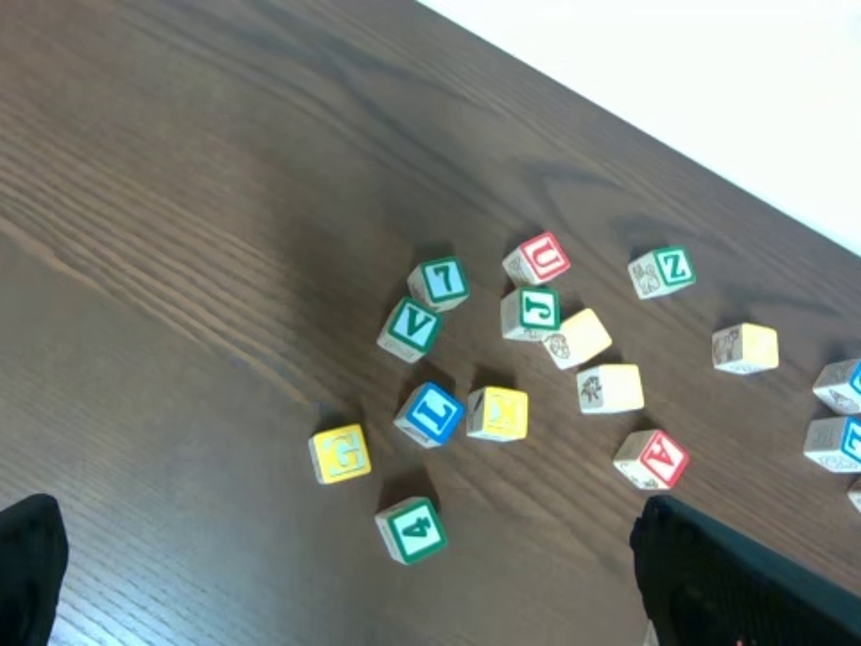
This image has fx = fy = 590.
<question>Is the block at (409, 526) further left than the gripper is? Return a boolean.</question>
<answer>False</answer>
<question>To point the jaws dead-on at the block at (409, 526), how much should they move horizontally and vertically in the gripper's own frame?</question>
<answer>Right by 3.9 cm, down by 19.1 cm.</answer>
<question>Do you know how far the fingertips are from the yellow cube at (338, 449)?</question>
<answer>Approx. 26.2 cm.</answer>
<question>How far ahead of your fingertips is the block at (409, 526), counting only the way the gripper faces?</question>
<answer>Approx. 19.0 cm.</answer>
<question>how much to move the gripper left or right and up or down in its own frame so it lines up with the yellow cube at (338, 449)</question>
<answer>Left by 0.4 cm, down by 15.2 cm.</answer>
